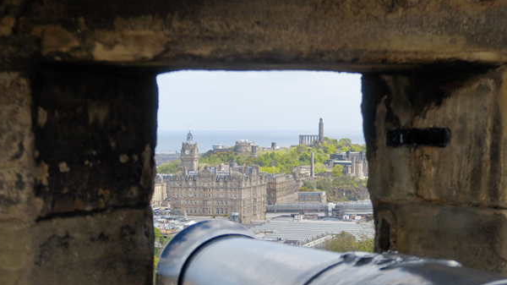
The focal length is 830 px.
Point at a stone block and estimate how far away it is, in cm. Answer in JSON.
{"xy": [493, 238], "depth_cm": 254.7}
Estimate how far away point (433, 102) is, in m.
2.703
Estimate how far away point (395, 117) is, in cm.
284.0
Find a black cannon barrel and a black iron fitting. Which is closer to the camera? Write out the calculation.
Black cannon barrel: pixel (338, 284), depth ~ 189.5 cm
Black iron fitting: pixel (418, 137), depth ~ 274.5 cm
Depths: 189.5 < 274.5
Closer to the camera: black cannon barrel
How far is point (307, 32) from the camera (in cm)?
240.5
